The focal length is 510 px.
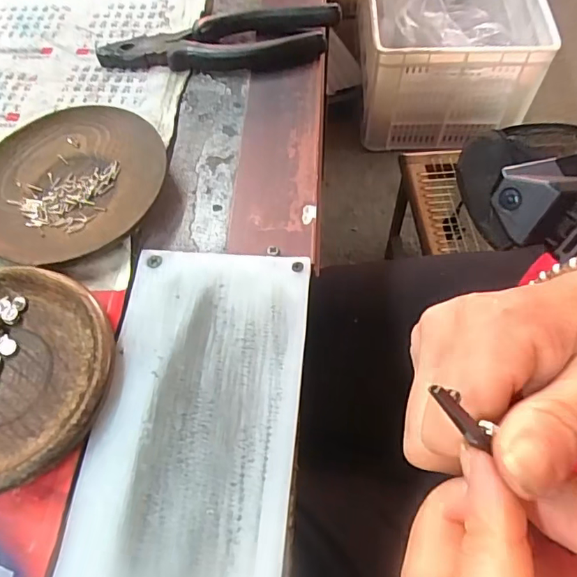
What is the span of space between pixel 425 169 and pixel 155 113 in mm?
512

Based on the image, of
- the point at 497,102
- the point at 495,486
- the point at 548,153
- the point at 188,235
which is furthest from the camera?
the point at 497,102

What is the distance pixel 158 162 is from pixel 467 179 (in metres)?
0.589

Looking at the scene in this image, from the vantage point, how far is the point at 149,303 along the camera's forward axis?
265 mm

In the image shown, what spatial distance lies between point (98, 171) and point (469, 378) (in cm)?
25.2

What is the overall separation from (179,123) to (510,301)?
255 mm

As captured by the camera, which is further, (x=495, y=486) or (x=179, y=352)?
(x=179, y=352)

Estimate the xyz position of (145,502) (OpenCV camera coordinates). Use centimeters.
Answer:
(-6.1, 9.2, 21.6)

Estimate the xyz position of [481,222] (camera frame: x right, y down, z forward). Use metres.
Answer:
(0.258, -0.089, 0.691)

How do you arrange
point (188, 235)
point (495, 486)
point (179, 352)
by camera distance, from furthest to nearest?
point (188, 235), point (179, 352), point (495, 486)

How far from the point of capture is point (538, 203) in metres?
0.245

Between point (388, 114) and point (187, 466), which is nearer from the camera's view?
point (187, 466)

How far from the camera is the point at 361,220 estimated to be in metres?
1.098

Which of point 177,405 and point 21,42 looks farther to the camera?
point 21,42

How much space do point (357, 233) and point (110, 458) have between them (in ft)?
2.955

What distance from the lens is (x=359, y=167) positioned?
1.164 metres

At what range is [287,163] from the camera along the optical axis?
31.5cm

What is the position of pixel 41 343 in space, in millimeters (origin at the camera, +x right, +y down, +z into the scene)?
(-126, 28, 258)

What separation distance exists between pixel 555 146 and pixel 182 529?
0.751 meters

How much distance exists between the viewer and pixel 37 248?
28.4cm

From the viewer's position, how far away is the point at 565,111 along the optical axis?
123.9 centimetres

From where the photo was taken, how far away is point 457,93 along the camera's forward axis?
3.494ft

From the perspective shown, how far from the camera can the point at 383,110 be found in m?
1.095
